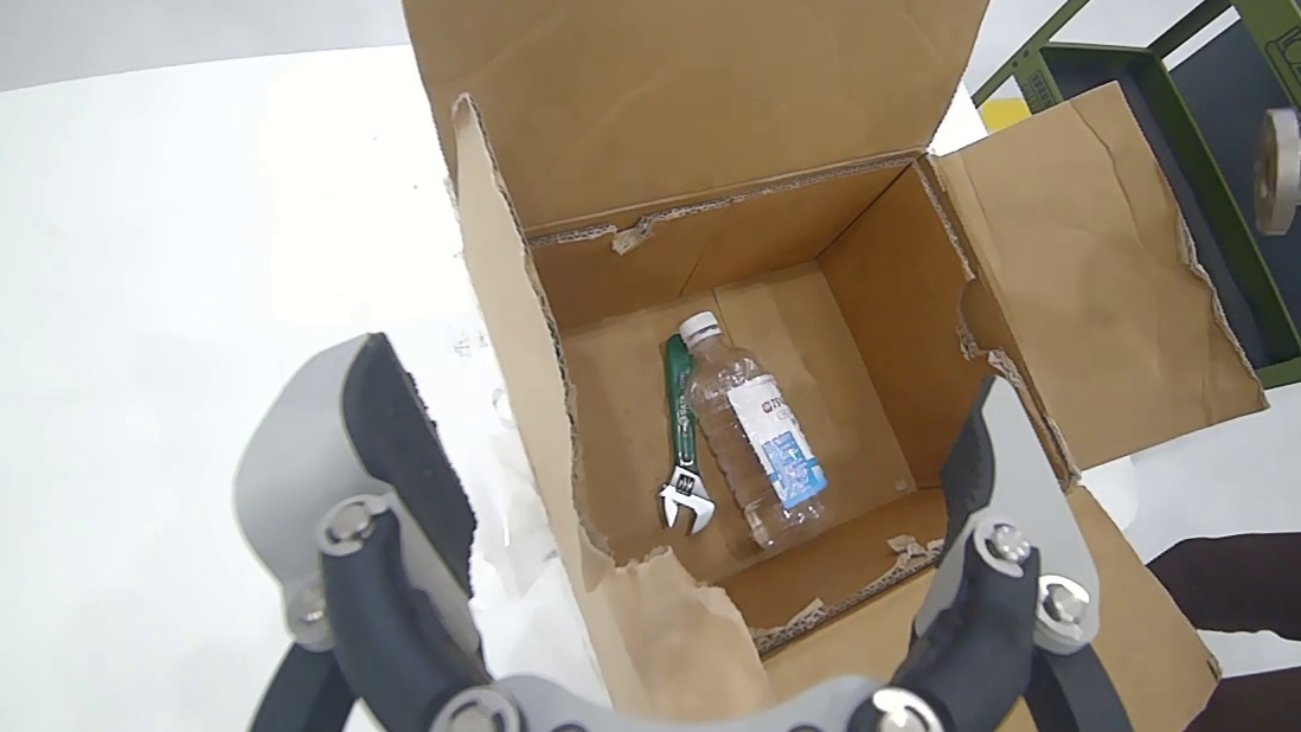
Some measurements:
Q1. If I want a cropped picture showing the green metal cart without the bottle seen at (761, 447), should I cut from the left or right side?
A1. left

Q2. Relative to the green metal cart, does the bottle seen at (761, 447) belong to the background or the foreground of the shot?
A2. the foreground

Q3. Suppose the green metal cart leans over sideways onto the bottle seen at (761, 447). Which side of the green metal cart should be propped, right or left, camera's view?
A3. left

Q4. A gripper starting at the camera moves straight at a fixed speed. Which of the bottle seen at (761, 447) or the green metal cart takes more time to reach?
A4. the green metal cart

